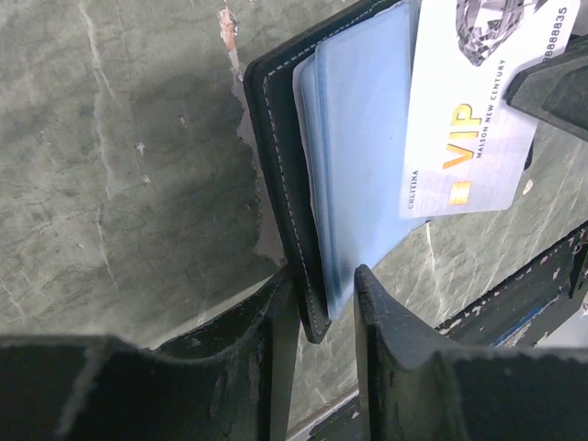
The gap between the jaw tips and the silvery rectangular VIP card is about 3.9 inches.
